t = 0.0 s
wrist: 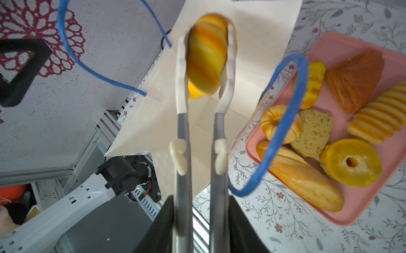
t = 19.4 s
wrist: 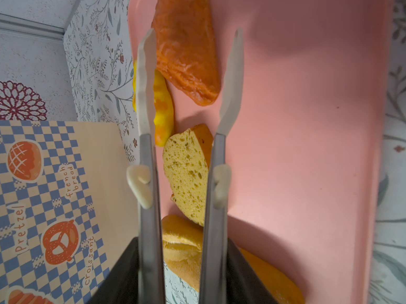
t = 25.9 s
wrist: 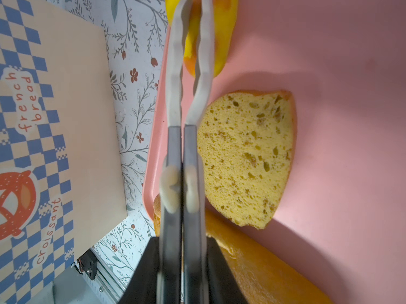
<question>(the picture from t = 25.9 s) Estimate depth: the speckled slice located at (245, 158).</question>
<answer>The photo places the speckled slice located at (245, 158) at a depth of 15.7 cm.</answer>
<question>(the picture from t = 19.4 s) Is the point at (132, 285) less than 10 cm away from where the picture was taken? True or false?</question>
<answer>true</answer>
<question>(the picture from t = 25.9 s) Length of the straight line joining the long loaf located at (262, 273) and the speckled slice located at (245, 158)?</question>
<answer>The straight-line distance between the long loaf located at (262, 273) and the speckled slice located at (245, 158) is 8.8 cm.</answer>
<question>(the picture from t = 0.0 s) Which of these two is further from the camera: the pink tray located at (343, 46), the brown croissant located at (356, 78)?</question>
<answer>Measured from the camera, the farther of the pink tray located at (343, 46) and the brown croissant located at (356, 78) is the pink tray.</answer>
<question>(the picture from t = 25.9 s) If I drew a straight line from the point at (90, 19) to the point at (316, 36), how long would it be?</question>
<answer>distance from the point at (90, 19) to the point at (316, 36) is roughly 29.5 cm</answer>
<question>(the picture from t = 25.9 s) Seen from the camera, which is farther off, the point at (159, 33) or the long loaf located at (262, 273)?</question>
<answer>From the camera's viewpoint, the farther of the point at (159, 33) and the long loaf located at (262, 273) is the point at (159, 33).</answer>
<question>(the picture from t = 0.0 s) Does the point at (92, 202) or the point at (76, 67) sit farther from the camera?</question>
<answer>Out of the point at (92, 202) and the point at (76, 67), the one further from the camera is the point at (76, 67).</answer>
